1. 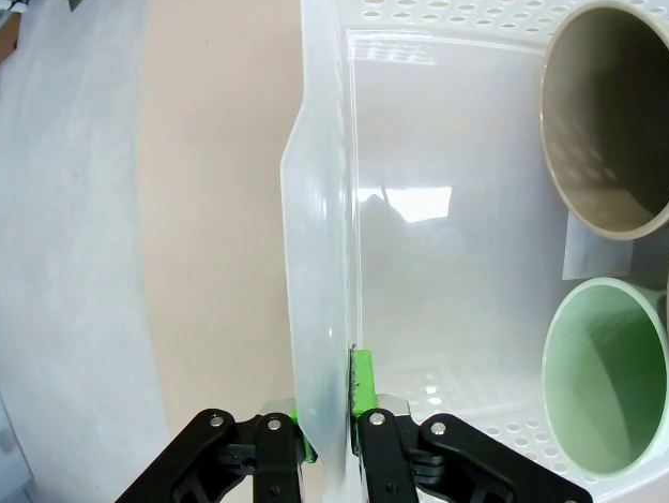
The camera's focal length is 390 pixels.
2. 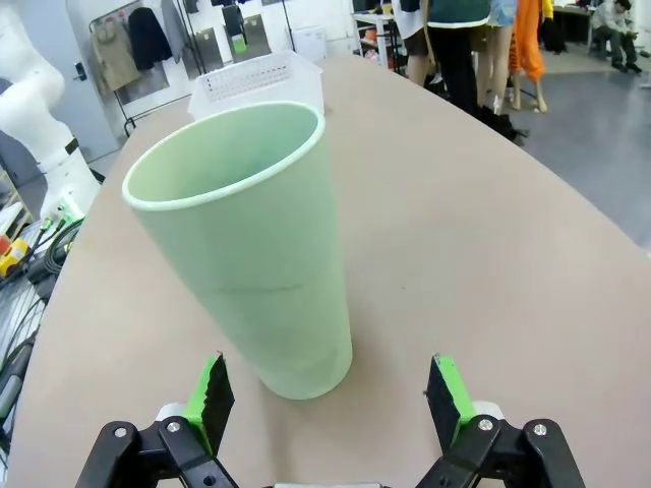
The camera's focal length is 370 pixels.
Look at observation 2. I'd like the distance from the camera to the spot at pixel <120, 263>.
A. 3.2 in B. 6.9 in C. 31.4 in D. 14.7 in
D
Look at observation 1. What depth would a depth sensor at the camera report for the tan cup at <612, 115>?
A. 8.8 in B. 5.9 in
B
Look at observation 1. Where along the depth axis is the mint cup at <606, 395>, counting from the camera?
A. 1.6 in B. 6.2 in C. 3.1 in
B
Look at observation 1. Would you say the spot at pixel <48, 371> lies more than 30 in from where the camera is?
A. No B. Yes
B
